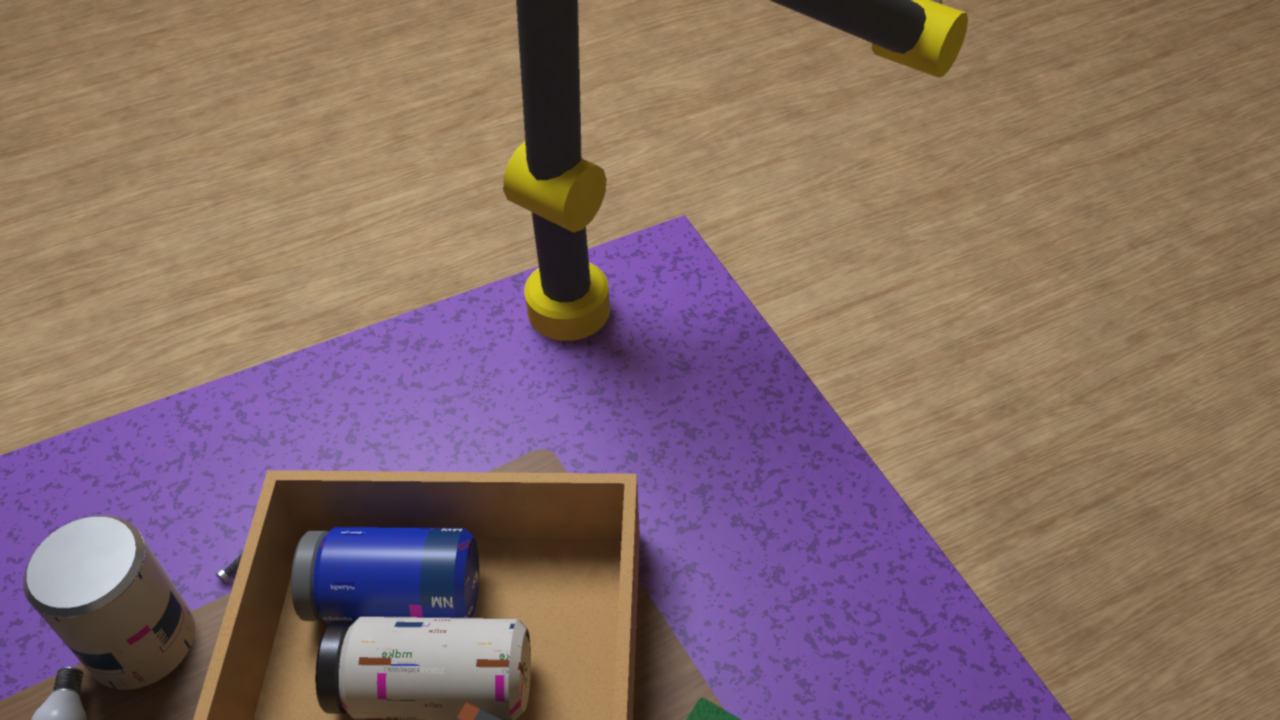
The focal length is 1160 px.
which is deeper the can at (110, 601) or point (1221, 260)
Answer:
Point (1221, 260)
what is distance of the jar at (385, 574) to the camera
I need it in inches.
Answer:
About 30.1 inches
Give an estimate of the distance between the bulb at (64, 697) and the jar at (385, 574). I need it in inches.
Answer:
About 8.8 inches
I wonder if point (640, 391) is further away from the camera than the bulb at (64, 697). Return a boolean.
Answer:
True
Estimate depth: point (430, 561). I need it in inches.
Answer:
About 30.2 inches
From this vantage point, how far off is point (369, 571)? I need it in inches.
Answer:
About 30.2 inches
